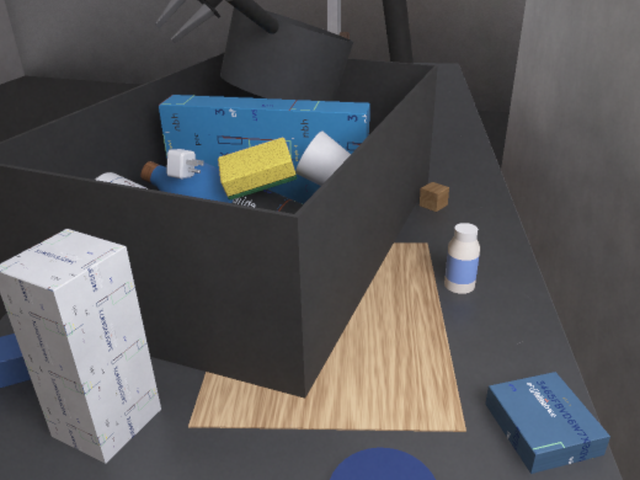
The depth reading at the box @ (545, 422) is 22 in.
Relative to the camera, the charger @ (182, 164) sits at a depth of 30 in.
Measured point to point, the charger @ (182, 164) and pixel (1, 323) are 12 in apart.
